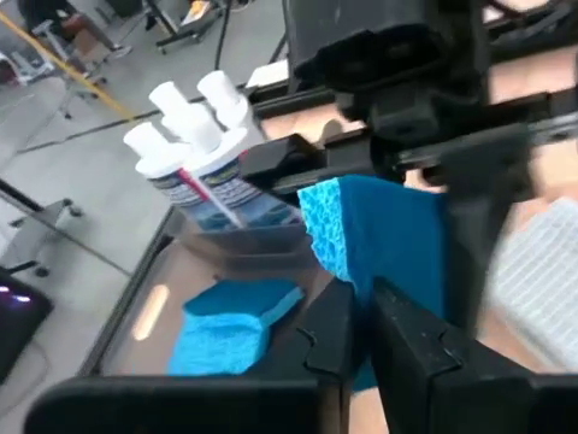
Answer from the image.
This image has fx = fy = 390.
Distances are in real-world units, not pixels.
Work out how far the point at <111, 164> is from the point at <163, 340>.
About 2.98 m.
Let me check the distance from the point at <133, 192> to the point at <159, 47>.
About 2.44 m.
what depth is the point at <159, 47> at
About 4.35 m.
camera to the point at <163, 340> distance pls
About 0.40 m.
